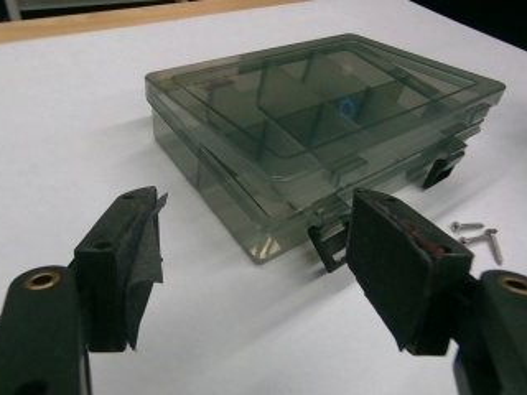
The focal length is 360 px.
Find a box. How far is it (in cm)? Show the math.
Position in the image: (315, 134)
Endpoints: (187, 180), (481, 122)
Size in the image = sqrt((481 - 187)^2 + (180 - 122)^2) = 300 px
Real size: about 20.6 cm
Depth = focal length * real size / size in the image = 360 * 20.6 / 300 = 24.7 cm
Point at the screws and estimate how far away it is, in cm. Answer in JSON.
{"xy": [476, 236], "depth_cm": 22.8}
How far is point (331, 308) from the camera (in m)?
0.181
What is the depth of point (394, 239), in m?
0.079
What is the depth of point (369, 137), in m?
0.184
